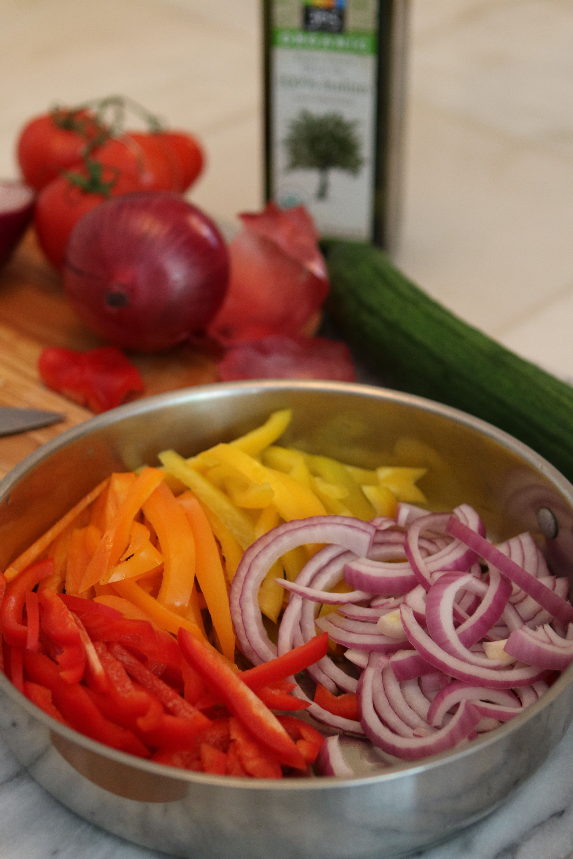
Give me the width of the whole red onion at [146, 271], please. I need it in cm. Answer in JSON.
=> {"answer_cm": 8.2}
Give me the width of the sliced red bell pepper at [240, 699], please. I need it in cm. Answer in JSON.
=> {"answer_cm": 1.1}
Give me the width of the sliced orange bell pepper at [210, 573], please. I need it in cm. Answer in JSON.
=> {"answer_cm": 1.1}
